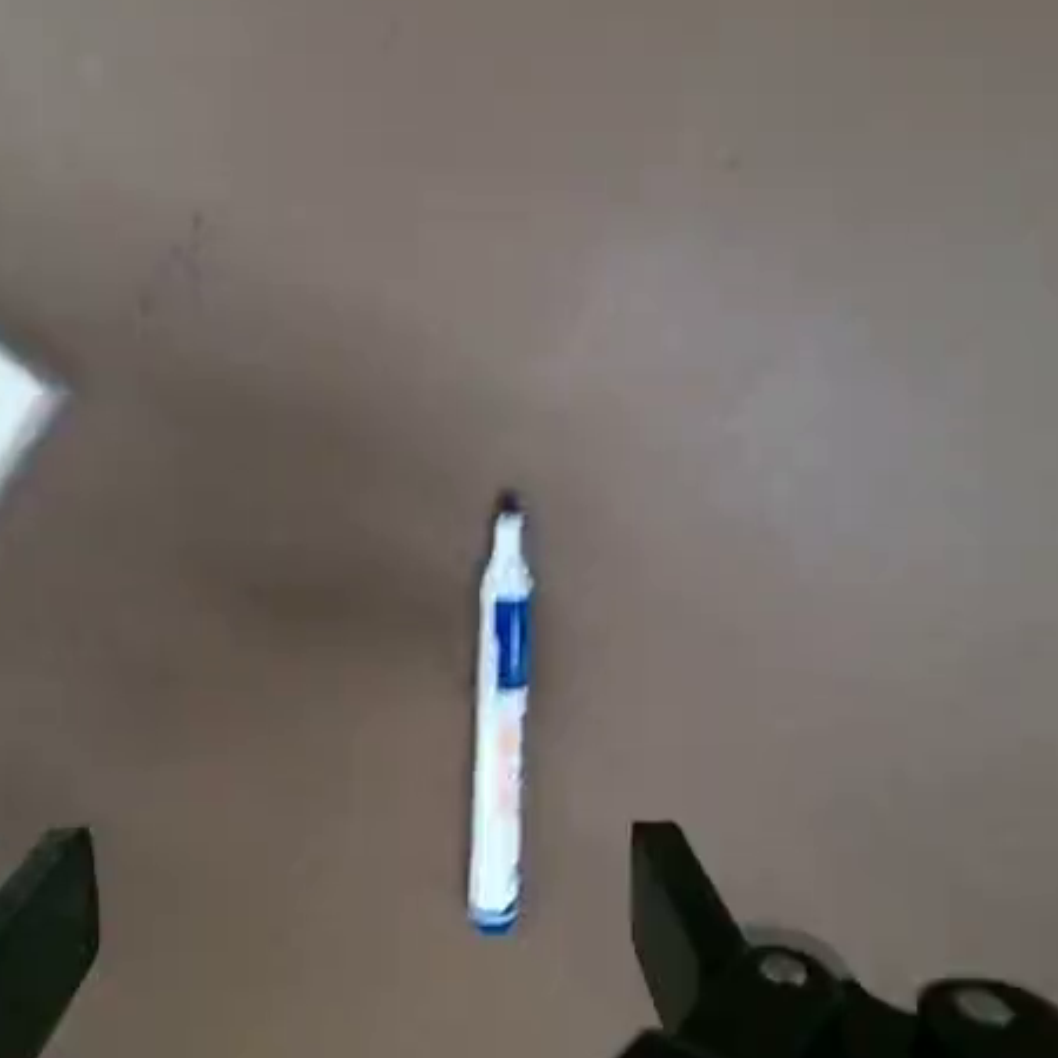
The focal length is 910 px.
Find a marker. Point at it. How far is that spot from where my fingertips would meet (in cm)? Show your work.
Where the fingertips would meet: pixel (371, 831), depth ≈ 15.6 cm
Marker: pixel (497, 718), depth ≈ 27.1 cm
Ahead = object depth − fingertip depth = 27.1 − 15.6 = 11.5 cm
Right of the fingertips ≈ 3.1 cm
Down from the fingertips ≈ 0.7 cm
Distance = √(ahead² + right² + down²) = √(11.5² + 3.1² + 0.7²) = 11.9 cm
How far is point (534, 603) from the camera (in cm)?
27.5
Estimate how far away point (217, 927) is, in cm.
30.1
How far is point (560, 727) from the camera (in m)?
0.280
